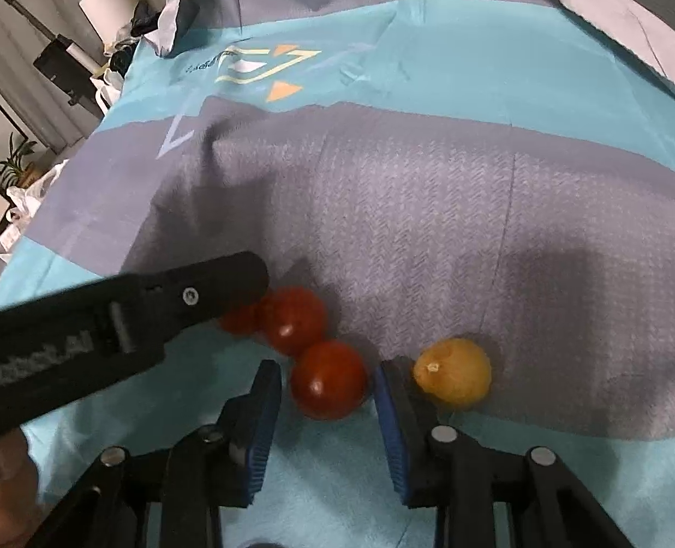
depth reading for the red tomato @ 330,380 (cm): 11
